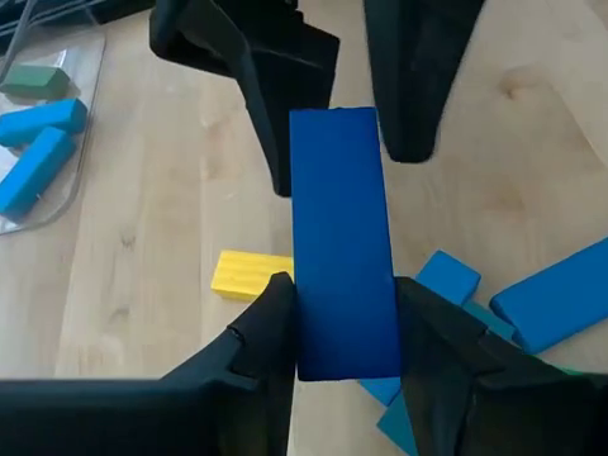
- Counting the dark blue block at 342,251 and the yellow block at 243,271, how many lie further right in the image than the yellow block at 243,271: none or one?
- One
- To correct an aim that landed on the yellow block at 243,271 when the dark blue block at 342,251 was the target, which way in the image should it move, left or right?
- Right
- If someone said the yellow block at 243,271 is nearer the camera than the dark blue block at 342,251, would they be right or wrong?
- Wrong
